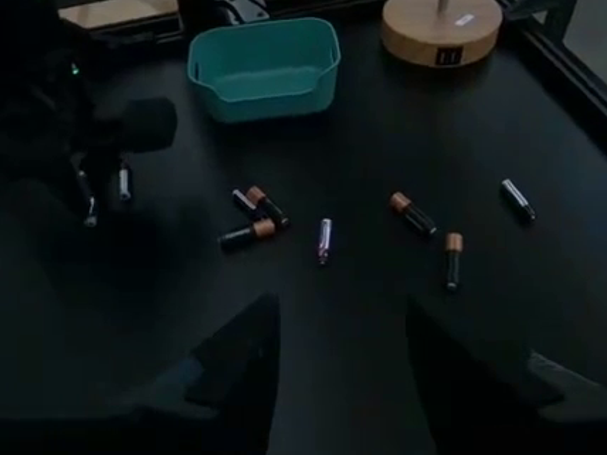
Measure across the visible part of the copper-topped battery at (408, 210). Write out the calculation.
Actual span ≈ 4.9 cm
Opposite edges: (393, 195), (432, 234)
Span in the image = √((432 − 393)² + (234 − 195)²) = 55 px
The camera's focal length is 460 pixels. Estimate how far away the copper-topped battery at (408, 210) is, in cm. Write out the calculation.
Distance from the camera = focal length × actual span ÷ span in the image = 460 × 4.9 ÷ 55 = 41.0 cm
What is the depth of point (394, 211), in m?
0.417
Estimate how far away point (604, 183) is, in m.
0.421
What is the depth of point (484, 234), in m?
0.397
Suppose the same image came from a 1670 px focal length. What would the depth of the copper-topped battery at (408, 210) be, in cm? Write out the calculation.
Distance from the camera = focal length × actual span ÷ span in the image = 1670 × 4.9 ÷ 55 = 148.8 cm
